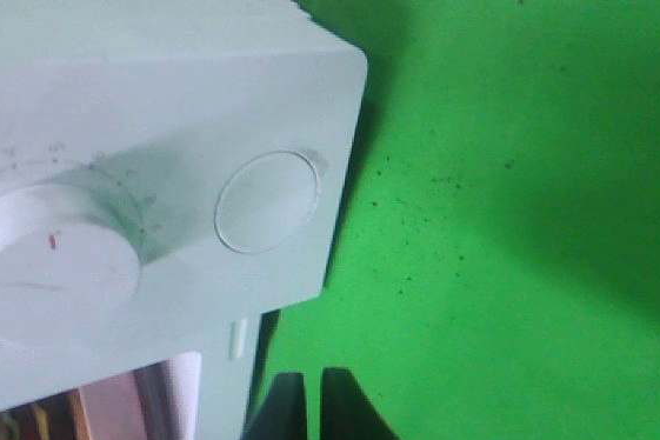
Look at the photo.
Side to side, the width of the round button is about 3.3 cm.
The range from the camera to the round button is 16.9 cm.
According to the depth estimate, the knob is 12.8 cm from the camera.
